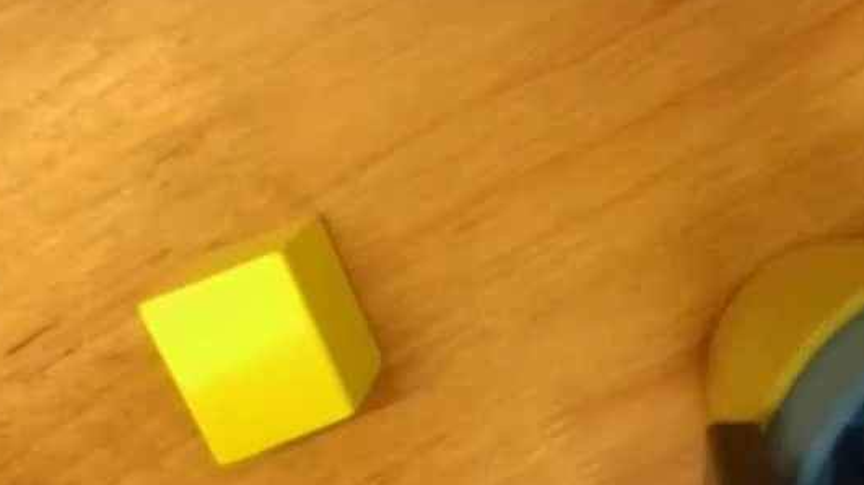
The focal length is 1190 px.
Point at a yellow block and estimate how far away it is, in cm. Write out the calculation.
Position in the image: (261, 332)
Edge pixels: (224, 251), (303, 435)
Size in pixels = √((303 − 224)² + (435 − 251)²) = 200 px
Actual size ≈ 3.7 cm
Depth = focal length × actual size ÷ size in pixels = 1190 × 3.7 ÷ 200 = 22.0 cm
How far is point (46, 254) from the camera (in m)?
0.24
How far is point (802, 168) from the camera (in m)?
0.25
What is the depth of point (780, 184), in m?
0.25
